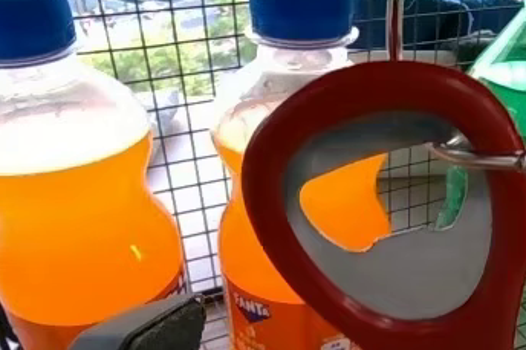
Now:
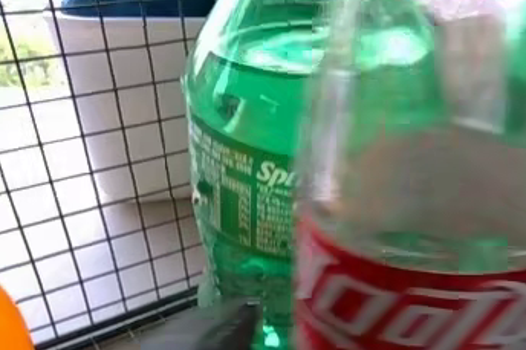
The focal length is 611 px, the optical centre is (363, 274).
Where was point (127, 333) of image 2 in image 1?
hidden
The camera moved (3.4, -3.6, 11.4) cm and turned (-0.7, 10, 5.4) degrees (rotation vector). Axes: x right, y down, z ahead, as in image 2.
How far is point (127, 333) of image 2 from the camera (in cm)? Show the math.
In image 1: hidden, so can't triangulate
Estimated depth ≈ 22.8 cm
